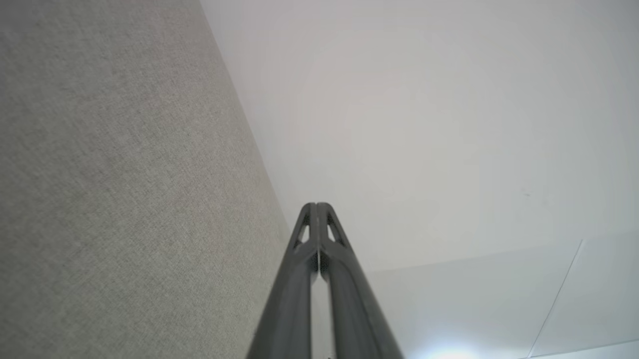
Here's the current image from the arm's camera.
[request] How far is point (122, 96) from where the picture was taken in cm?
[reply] 17.1 cm.
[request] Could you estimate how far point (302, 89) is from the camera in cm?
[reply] Depth: 47.8 cm.
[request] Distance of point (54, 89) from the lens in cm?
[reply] Around 12.9 cm.
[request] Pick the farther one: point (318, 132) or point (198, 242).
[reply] The more distant is point (318, 132).
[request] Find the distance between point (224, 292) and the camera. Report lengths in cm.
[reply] Somewhere near 24.1 cm.
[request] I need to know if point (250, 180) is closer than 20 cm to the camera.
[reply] no
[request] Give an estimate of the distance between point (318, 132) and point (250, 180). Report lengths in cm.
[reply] About 21.8 cm, straight-line.
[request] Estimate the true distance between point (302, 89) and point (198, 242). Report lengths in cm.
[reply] Roughly 36.3 cm.
